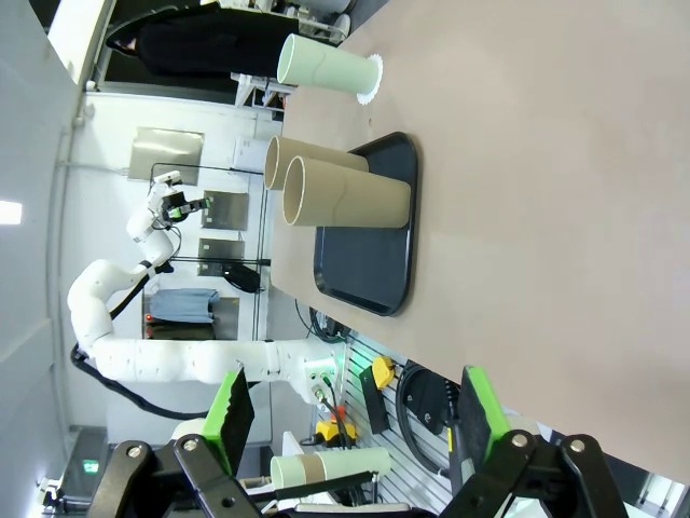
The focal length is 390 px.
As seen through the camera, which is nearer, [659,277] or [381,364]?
[659,277]

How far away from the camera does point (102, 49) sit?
3465 millimetres

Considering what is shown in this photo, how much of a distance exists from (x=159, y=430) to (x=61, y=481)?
1437 mm

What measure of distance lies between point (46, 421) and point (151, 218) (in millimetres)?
3628

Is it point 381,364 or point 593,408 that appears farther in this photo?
point 381,364

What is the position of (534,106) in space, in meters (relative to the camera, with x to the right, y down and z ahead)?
(0.182, -0.158, 0.329)

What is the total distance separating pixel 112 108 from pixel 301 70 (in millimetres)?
4308

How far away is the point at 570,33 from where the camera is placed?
277 millimetres

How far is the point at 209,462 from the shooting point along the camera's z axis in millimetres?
88

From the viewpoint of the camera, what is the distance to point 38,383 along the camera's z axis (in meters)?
2.896

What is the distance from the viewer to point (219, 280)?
424.5 cm

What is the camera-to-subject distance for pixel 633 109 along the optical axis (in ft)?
0.763

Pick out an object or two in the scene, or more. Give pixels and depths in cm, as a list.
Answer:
- tan cups [345, 202]: 46.1 cm

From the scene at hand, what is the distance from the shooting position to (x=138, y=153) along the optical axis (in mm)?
3776

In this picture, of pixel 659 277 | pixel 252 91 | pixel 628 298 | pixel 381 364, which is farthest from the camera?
pixel 252 91

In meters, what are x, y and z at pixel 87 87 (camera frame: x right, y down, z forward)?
(-2.971, -2.065, 3.418)

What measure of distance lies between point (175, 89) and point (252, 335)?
3.042 m

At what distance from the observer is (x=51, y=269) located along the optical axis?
3.318 m
